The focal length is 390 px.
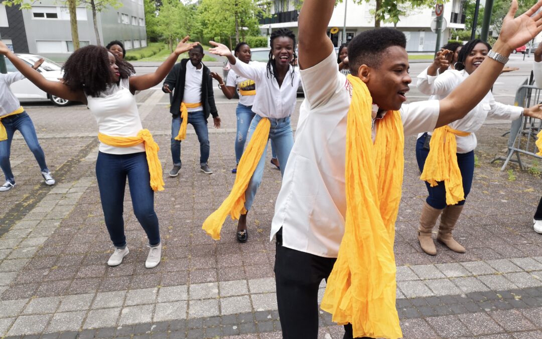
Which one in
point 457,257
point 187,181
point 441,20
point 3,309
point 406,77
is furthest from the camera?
point 441,20

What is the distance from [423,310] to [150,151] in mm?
2562

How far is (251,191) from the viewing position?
157 inches

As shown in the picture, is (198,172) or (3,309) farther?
(198,172)

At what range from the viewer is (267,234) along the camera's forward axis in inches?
166

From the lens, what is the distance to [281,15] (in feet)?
151

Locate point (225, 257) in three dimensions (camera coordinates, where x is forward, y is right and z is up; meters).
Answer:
(3.72, -0.43, -0.84)

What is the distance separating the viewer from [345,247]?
1651 millimetres

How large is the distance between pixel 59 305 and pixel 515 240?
430 cm

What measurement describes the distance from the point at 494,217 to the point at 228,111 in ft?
27.7

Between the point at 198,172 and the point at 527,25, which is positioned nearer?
the point at 527,25

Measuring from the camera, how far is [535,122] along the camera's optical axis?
8.45 m

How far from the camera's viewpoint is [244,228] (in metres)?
4.06

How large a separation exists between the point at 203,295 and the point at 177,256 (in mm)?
728

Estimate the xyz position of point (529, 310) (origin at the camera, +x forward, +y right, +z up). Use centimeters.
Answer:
(296, 195, -106)

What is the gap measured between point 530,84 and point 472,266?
543 centimetres

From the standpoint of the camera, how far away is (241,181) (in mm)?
3887

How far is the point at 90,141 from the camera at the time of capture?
8250 mm

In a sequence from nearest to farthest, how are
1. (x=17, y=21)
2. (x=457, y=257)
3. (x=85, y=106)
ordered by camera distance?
(x=457, y=257), (x=85, y=106), (x=17, y=21)

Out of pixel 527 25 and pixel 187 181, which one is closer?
pixel 527 25

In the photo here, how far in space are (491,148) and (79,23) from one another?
30637mm

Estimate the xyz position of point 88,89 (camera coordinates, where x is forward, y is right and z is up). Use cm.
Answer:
(319, -149, 65)

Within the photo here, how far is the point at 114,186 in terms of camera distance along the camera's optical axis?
11.0 ft
